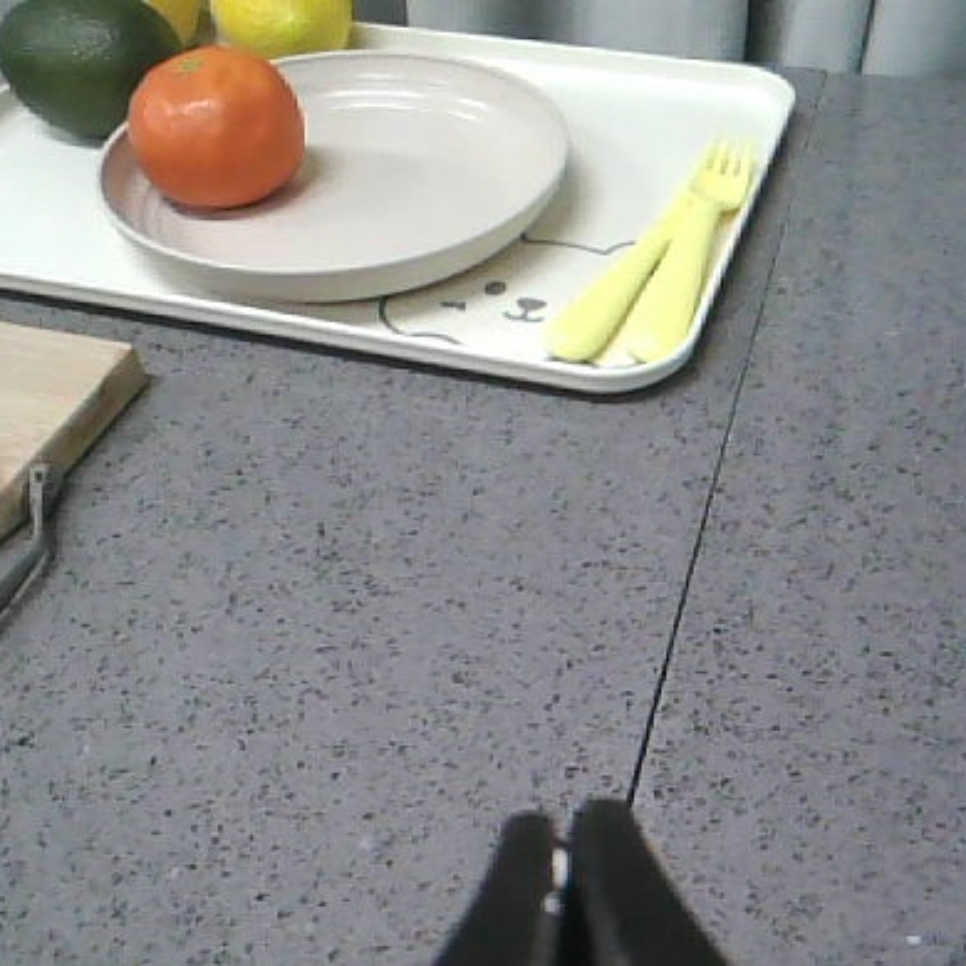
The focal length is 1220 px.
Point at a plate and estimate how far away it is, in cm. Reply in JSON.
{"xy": [437, 154], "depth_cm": 57.8}
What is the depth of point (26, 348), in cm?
44.8
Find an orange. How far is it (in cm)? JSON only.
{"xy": [211, 117], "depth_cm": 49.8}
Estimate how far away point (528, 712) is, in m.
0.35
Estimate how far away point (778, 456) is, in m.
0.42
